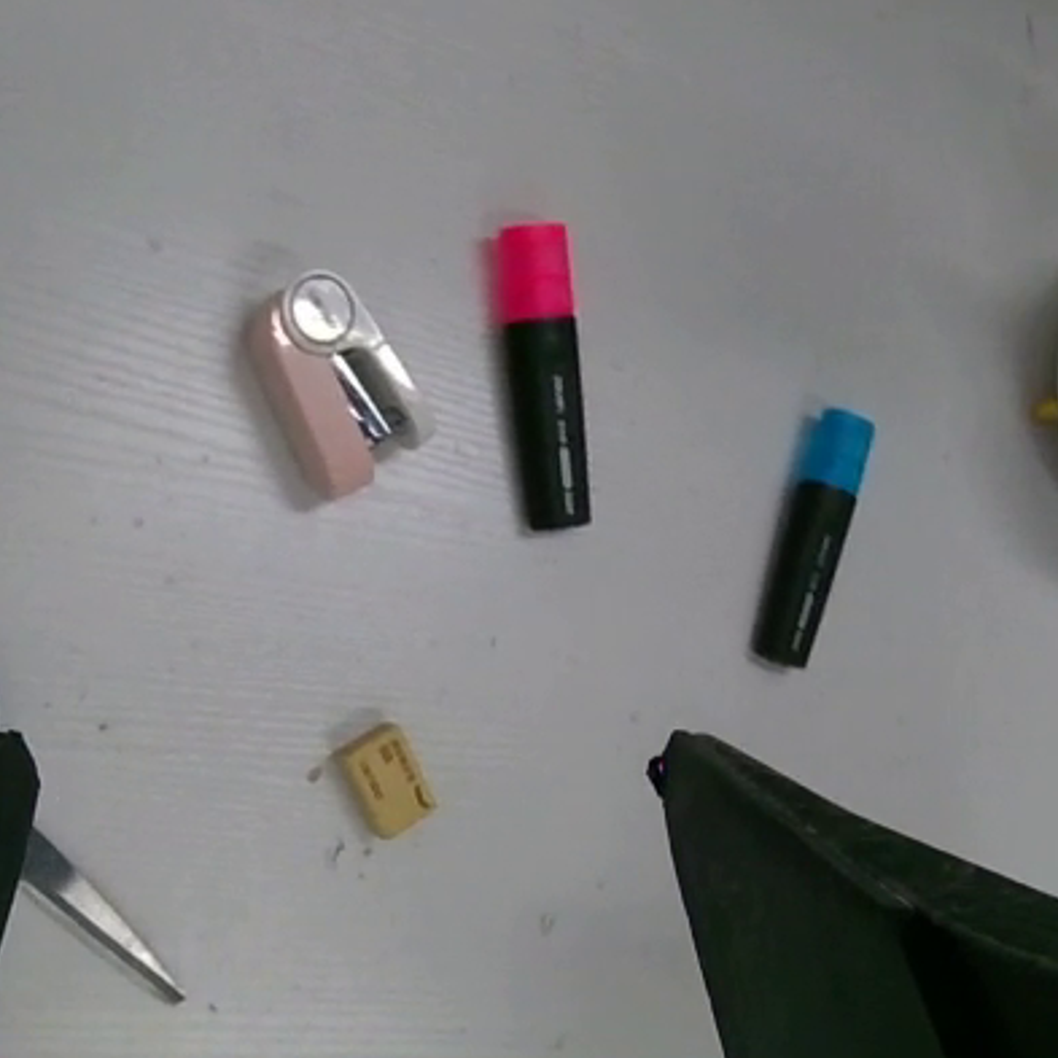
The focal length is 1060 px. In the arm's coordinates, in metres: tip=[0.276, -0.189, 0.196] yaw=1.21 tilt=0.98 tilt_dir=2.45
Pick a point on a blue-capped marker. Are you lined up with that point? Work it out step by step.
Blue-capped marker: at (838, 450)
Going straight down, the gripper lands at: (106, 702)
Offset right in the picture ≈ 0.286 m
Offset up in the picture ≈ 0.093 m
Picture right, in the arm's axes = (cos(yaw), sin(yaw)) = (cos(1.21), sin(1.21)) = (0.353, 0.936)
Picture up, in the arm's axes = (-sin(yaw), cos(yaw)) = (-0.936, 0.353)
Move = offset right · picture right + offset up · picture up = 0.286 · (0.353, 0.936) + 0.093 · (-0.936, 0.353) = (0.014, 0.301) m
New position = tip + move = (0.276, -0.189) + (0.014, 0.301) = (0.290, 0.112) m
Length of the move = √(0.014² + 0.301²) = 0.301 m
Lined up (within 0.02 m)? 0.301 ≥ 0.02, so no
